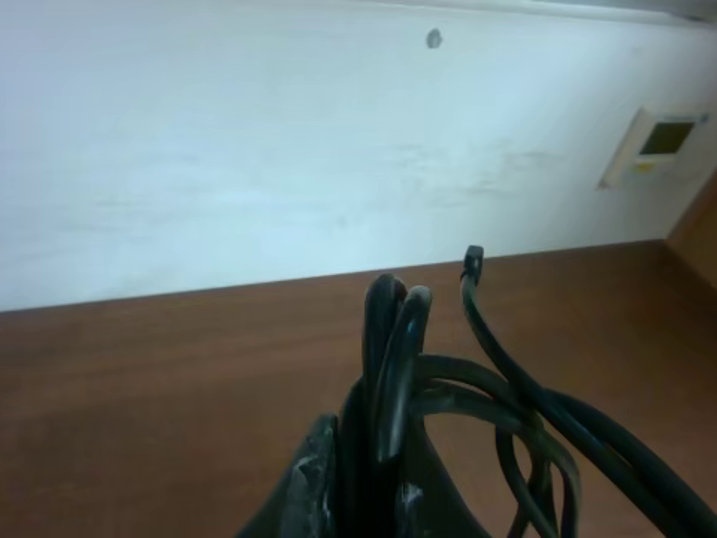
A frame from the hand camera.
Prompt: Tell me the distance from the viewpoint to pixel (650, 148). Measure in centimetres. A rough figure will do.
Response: 70 cm from the camera.

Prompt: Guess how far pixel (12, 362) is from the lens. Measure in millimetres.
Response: Estimated at 537 mm.

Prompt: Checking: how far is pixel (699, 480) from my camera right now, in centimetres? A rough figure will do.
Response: I'd say 53 cm.

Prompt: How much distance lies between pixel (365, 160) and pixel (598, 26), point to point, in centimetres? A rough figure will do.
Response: 31 cm or so.

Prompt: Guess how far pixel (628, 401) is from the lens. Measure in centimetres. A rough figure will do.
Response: Roughly 60 cm.

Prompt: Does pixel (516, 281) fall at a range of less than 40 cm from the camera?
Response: No.

